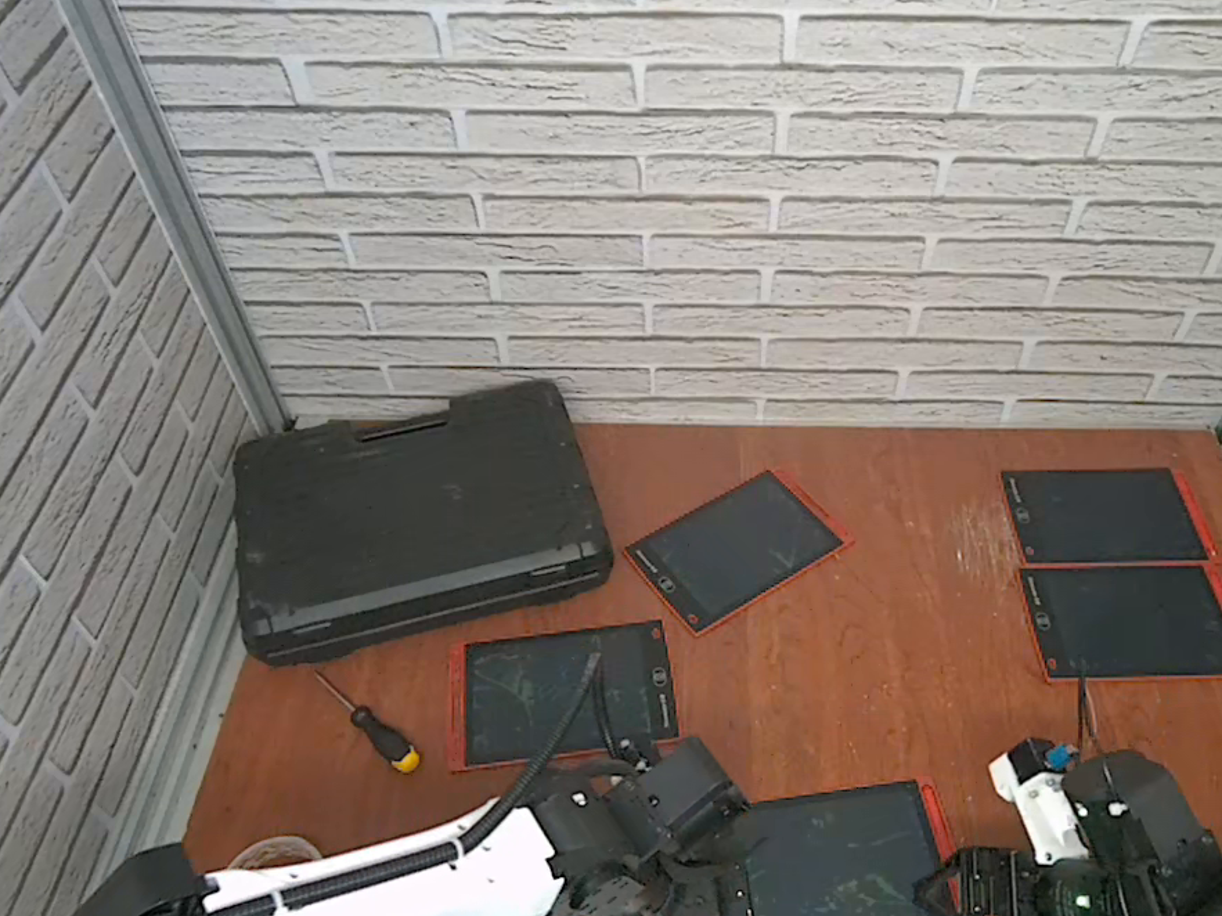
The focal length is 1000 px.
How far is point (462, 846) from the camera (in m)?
0.521
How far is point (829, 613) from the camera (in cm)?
107.0
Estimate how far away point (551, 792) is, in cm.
59.6
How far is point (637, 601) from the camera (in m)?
1.070
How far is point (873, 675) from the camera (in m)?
1.022
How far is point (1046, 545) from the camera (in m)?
1.122
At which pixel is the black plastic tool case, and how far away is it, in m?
(469, 512), 1.057 m
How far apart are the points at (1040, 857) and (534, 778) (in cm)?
37.8
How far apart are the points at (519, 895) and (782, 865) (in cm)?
39.1
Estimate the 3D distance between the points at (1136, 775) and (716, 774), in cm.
26.4
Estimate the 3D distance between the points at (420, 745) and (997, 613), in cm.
60.4
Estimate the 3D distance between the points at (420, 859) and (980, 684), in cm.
65.6
